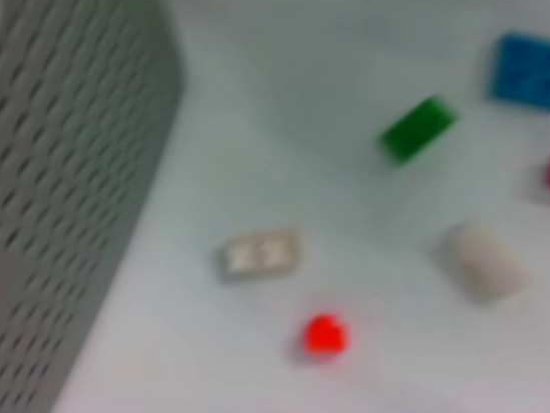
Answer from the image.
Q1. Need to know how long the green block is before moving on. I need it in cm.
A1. 3.5 cm

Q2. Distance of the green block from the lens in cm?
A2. 28.7 cm

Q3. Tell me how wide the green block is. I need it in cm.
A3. 1.7 cm

